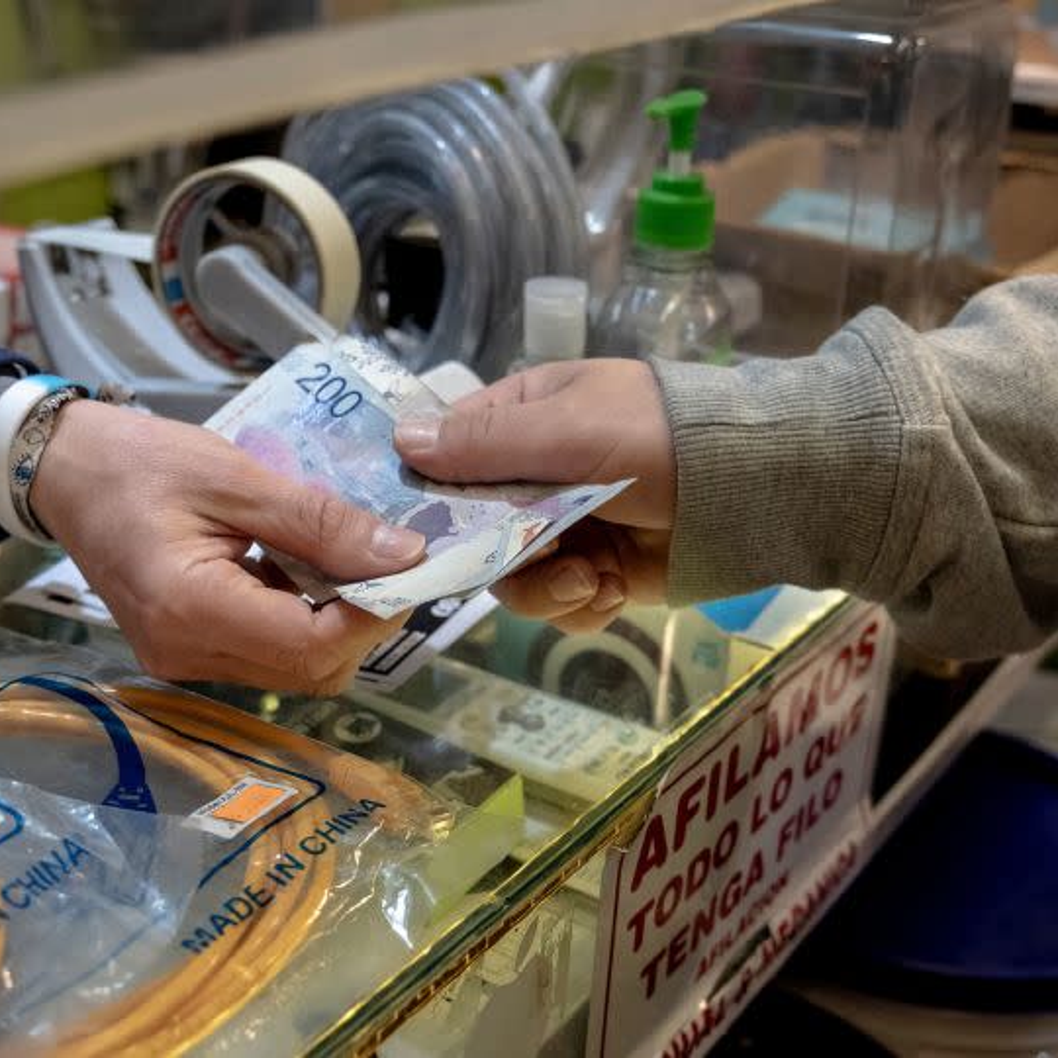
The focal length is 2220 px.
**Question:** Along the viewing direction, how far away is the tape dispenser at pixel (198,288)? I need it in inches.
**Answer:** The tape dispenser at pixel (198,288) sits about 55.5 in away.

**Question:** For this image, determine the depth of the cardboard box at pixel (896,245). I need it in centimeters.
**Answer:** Close to 158.1 cm.

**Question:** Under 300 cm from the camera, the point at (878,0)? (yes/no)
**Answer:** Yes.

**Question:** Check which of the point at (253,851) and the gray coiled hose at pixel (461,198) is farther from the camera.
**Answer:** I think the gray coiled hose at pixel (461,198).

